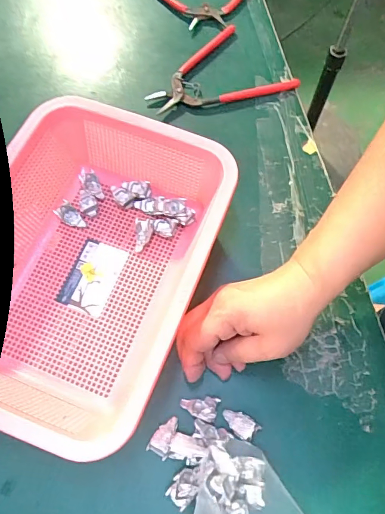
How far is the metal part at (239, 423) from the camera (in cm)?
33.3
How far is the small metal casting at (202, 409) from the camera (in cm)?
33.5
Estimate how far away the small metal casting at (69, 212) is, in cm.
39.7
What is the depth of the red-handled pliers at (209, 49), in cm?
45.8
